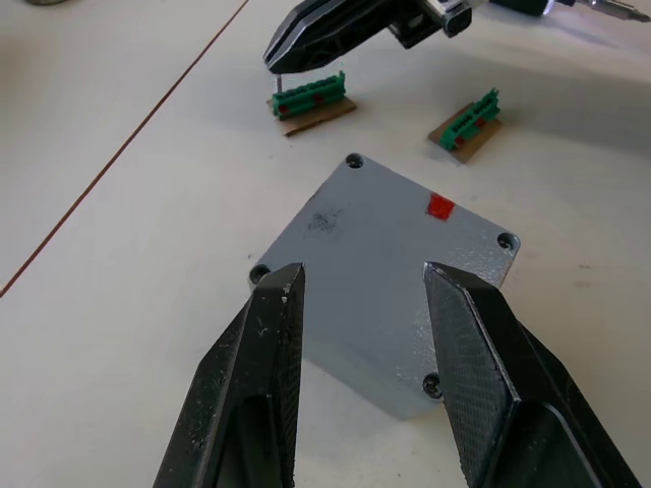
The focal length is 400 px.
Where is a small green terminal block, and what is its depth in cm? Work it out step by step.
Pixel: (311, 97)
Opposite edges: (271, 109), (344, 84)
Apparent span = sqrt((344 - 271)^2 + (109 - 84)^2) = 77 px
True span: about 4.6 cm
Distance = focal length * true span / apparent span = 400 * 4.6 / 77 = 23.9 cm
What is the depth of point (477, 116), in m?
0.23
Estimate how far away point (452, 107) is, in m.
0.25
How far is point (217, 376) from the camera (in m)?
0.06
